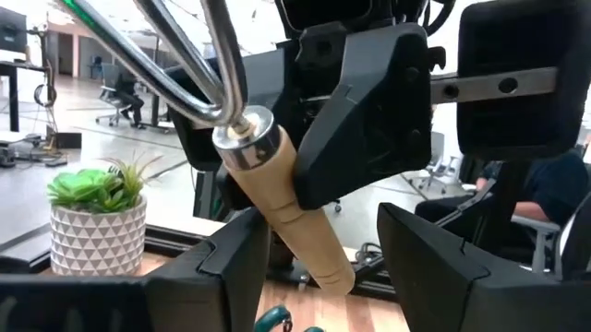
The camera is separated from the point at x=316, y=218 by 8.9 cm.
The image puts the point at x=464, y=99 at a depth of 12.7 cm.
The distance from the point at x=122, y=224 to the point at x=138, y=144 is 485.9 cm.
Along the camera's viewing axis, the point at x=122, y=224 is 45.7 cm out.
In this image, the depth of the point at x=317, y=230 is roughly 9.1 cm.
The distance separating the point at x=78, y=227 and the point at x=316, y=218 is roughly 47.4 cm.
